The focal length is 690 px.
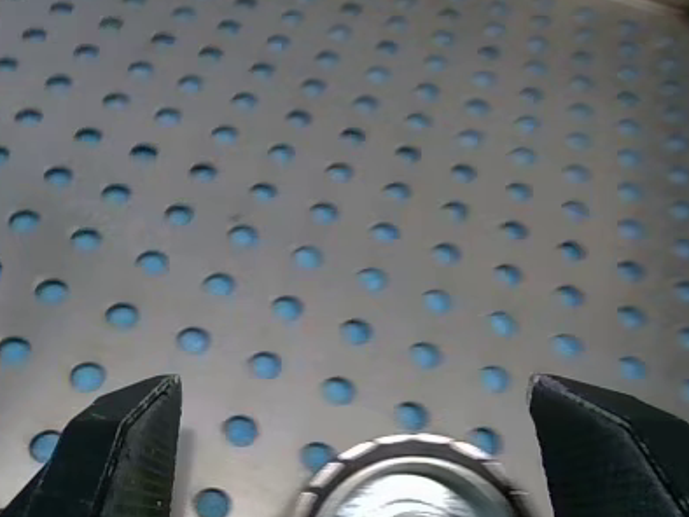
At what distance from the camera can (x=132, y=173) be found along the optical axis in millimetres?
165

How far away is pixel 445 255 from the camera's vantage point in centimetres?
17.1

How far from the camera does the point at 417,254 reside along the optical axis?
16.9 centimetres

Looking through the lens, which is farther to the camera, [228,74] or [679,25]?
[679,25]

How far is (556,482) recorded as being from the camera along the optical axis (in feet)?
0.311

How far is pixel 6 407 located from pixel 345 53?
14.2 centimetres

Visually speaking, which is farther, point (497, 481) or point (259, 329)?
point (259, 329)

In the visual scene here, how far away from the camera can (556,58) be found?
0.236m

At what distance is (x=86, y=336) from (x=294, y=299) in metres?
0.045

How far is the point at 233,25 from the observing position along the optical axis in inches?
8.33

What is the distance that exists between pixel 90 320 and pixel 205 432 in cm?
3.4

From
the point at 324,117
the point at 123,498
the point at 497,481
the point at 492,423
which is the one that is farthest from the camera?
the point at 324,117

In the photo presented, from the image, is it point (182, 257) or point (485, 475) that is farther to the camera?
point (182, 257)

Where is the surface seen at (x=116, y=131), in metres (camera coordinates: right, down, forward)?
(-0.058, -0.032, 0.172)

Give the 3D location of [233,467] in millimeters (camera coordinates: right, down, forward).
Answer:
(-21, 39, 124)

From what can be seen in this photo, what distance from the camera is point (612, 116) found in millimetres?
223

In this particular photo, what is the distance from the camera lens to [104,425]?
3.02 inches

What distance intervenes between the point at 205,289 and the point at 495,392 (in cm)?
6.7

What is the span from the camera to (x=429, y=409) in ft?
0.465

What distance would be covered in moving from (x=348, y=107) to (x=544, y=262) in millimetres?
68

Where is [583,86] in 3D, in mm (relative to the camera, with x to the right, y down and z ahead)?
(74, -54, 230)

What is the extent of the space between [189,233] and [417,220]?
0.057 m

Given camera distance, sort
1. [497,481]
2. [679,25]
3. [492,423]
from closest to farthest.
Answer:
[497,481]
[492,423]
[679,25]
